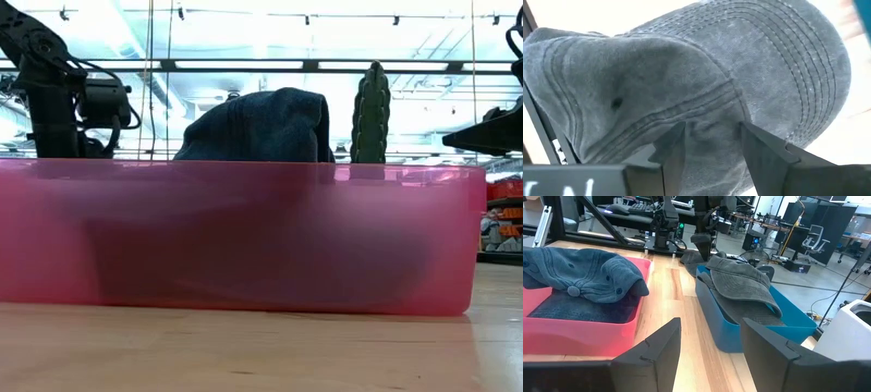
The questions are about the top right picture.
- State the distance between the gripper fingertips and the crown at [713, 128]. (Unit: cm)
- about 0.3 centimetres
